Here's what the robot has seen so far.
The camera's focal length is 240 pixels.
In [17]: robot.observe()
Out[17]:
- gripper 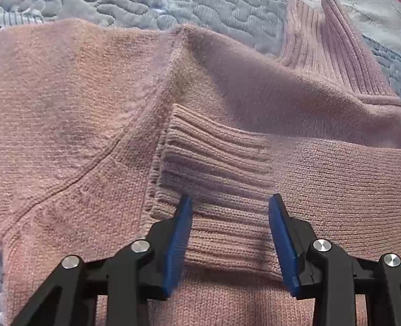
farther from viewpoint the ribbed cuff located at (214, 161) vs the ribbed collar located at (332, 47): The ribbed collar
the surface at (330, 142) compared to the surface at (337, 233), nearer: The surface at (337, 233)
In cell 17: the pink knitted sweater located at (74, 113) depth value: 12.5 centimetres
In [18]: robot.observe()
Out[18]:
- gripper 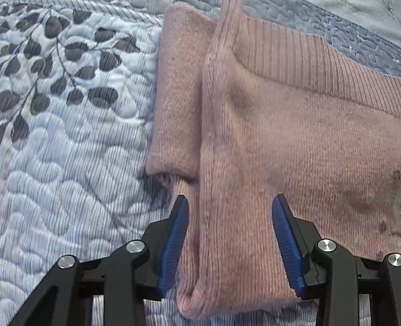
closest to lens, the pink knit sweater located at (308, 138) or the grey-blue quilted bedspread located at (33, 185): The grey-blue quilted bedspread
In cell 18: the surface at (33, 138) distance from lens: 14.8 centimetres
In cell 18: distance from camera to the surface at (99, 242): 14.1 centimetres
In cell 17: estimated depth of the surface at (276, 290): 11.9 centimetres
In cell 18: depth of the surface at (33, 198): 13.6 centimetres
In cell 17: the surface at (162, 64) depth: 14.9 centimetres
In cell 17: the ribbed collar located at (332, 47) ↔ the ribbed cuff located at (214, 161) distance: 19.6 centimetres
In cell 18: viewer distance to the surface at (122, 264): 7.1 centimetres
